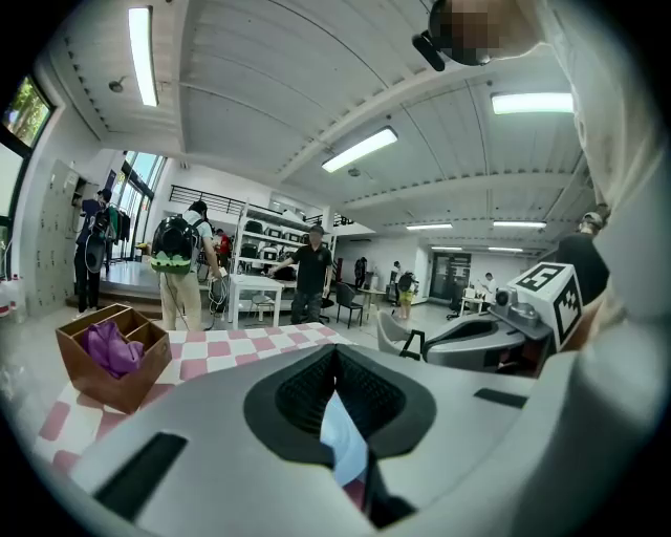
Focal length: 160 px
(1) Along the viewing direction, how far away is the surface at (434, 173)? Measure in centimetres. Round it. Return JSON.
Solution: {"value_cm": 223}
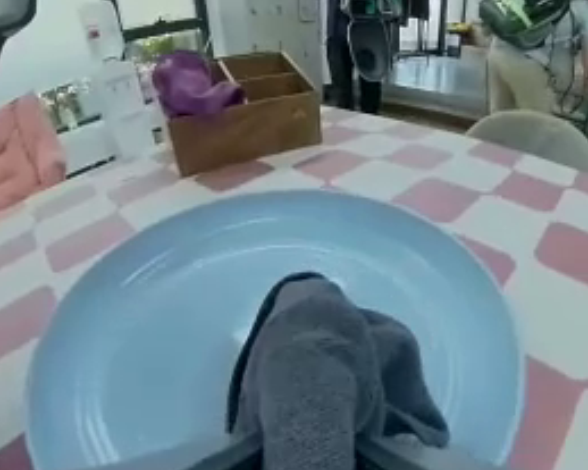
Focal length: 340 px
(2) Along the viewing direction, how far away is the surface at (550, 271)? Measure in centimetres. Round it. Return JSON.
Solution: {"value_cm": 22}
